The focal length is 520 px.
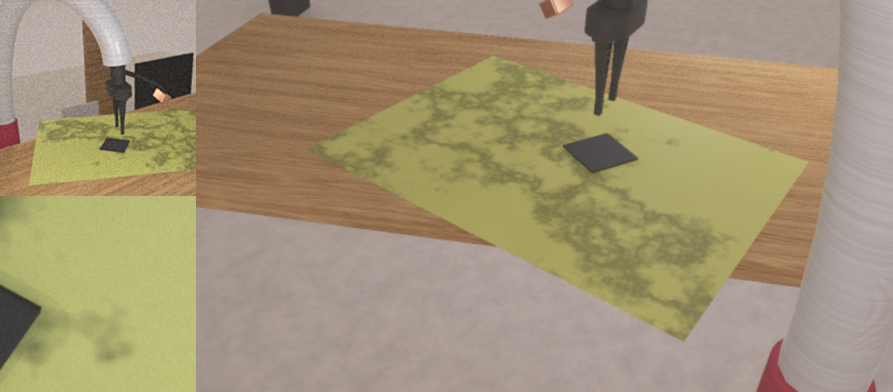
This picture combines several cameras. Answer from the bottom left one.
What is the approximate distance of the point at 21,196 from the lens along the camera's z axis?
0.526 feet

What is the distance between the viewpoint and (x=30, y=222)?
0.539 ft

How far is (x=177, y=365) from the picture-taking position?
0.192 m

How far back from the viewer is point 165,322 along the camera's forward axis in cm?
18.2

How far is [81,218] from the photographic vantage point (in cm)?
16.4

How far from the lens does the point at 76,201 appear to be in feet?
0.528

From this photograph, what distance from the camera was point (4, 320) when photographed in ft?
0.585

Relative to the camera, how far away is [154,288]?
0.577 feet

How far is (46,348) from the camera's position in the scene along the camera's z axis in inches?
7.42
